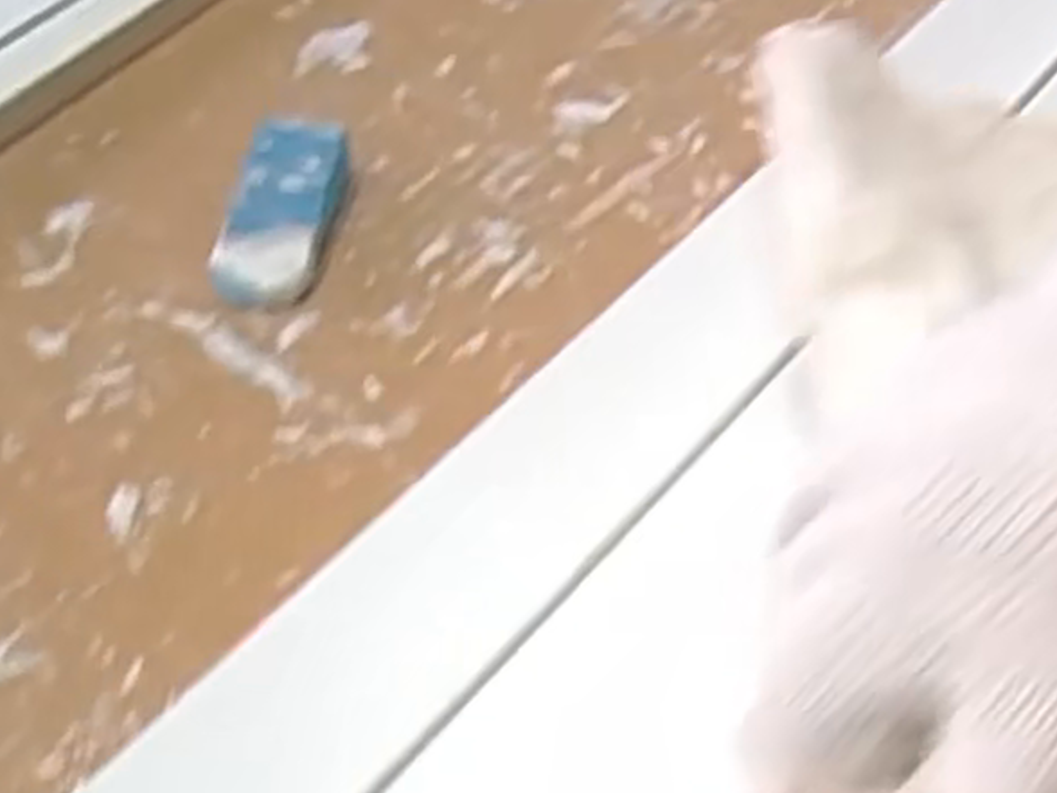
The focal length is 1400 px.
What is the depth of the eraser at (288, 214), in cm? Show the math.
Edges: (317, 121), (250, 307)
True span ≈ 5.1 cm
Span in the image = √((317 - 250)² + (307 - 121)²) = 198 px
Distance = focal length × true span / span in the image = 1400 × 5.1 / 198 = 36.1 cm
